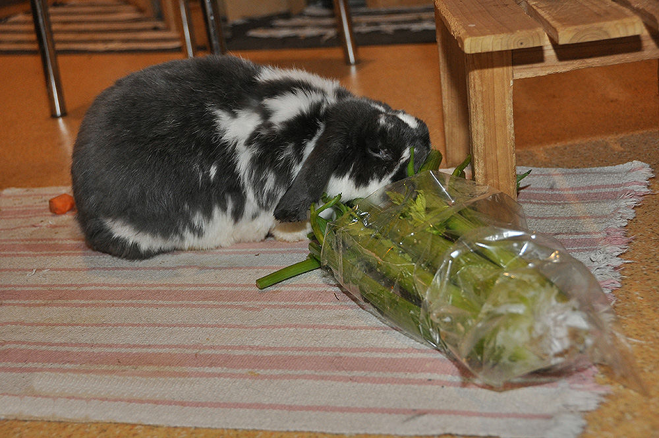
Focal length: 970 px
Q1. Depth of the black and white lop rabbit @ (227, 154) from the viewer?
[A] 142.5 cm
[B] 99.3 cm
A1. [B]

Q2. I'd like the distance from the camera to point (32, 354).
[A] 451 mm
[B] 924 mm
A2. [B]

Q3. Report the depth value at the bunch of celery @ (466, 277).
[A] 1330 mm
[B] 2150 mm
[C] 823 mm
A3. [C]

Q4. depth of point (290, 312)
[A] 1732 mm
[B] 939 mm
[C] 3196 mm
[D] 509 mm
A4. [B]

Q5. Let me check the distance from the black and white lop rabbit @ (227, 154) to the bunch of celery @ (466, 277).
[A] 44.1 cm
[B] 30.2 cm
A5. [B]

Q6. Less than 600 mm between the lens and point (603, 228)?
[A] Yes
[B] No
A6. [B]

